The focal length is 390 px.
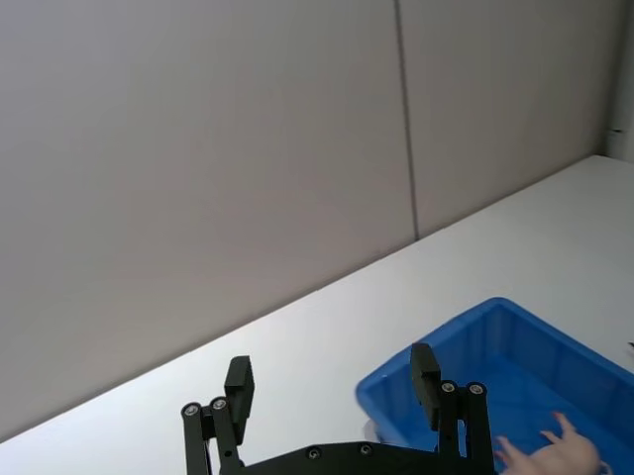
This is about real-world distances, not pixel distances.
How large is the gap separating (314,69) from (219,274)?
265 millimetres

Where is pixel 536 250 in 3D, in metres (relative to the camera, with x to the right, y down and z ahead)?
(0.300, 0.026, 0.535)

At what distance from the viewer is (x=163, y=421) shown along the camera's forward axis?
411 mm

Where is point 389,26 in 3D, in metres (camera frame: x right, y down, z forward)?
(0.084, -0.244, 0.459)

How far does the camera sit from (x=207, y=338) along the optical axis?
0.503 meters

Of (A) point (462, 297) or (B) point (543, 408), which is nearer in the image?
(B) point (543, 408)

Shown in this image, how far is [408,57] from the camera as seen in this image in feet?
1.599

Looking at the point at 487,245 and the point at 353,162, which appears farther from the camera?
the point at 487,245

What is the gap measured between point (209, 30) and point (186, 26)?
21 millimetres

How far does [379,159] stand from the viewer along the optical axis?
52.8 centimetres

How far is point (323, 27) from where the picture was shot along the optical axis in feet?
1.387

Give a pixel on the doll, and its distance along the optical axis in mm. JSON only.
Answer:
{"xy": [555, 451], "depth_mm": 286}

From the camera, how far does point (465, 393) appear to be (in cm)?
15.5

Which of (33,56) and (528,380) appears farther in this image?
(528,380)

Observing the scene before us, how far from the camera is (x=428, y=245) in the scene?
591 mm

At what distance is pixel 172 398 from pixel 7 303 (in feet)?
0.627

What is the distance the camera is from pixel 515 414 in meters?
0.348

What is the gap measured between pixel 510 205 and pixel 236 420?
617mm
